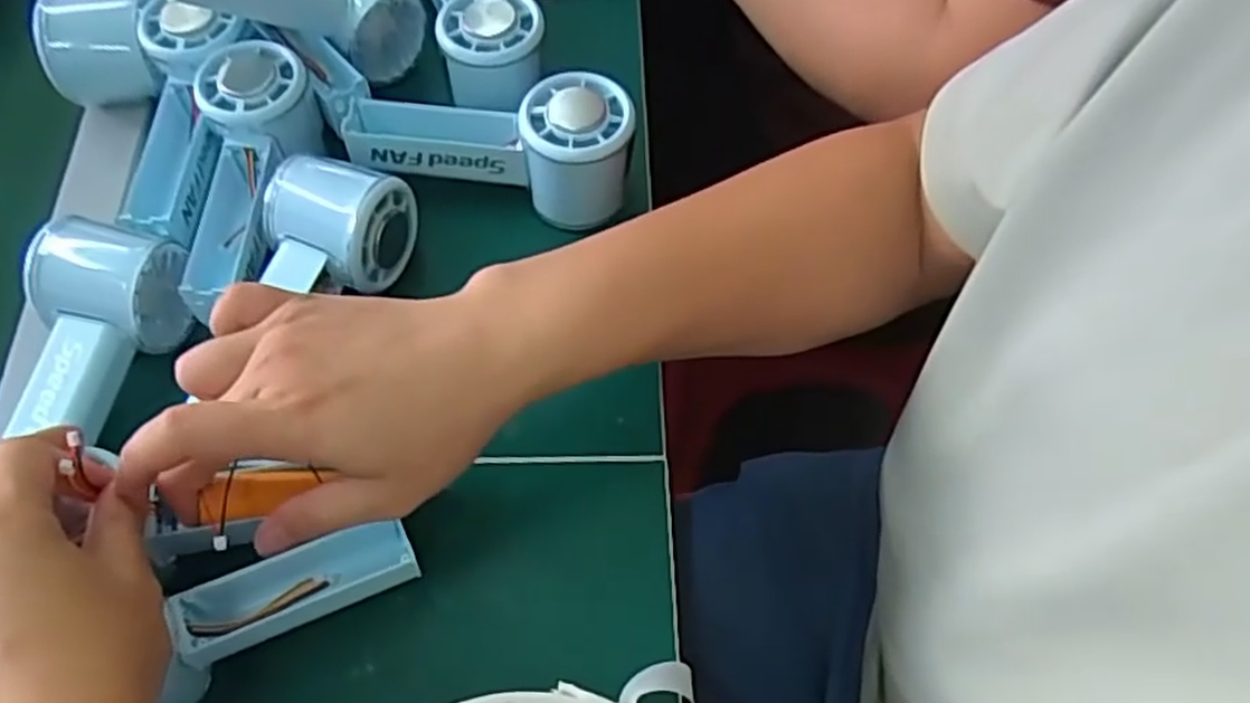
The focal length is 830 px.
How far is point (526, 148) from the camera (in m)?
0.416
